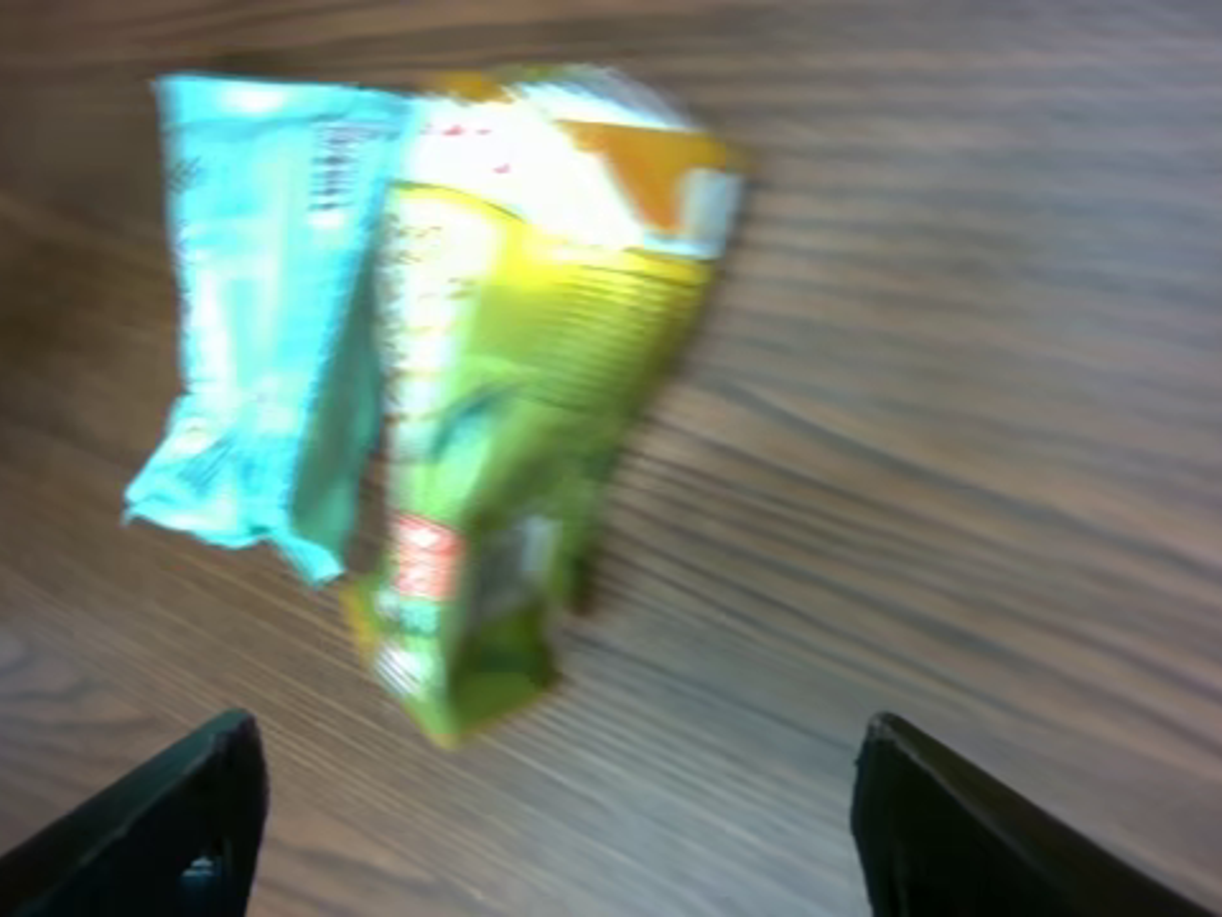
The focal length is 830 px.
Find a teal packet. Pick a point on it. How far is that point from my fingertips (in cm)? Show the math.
Where the fingertips would meet: at (553, 758), depth ≈ 9.5 cm
Teal packet: at (283, 149), depth ≈ 20.6 cm
Ahead = object depth − fingertip depth = 20.6 − 9.5 = 11.1 cm
Right of the fingertips ≈ -6.8 cm
Down from the fingertips ≈ -11.1 cm
Straight-line distance = √(ahead² + right² + down²) = √(11.1² + (-6.8)² + (-11.1)²) = 17.1 cm
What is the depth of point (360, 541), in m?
0.239
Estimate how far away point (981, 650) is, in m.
0.176
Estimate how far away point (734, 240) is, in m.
0.188
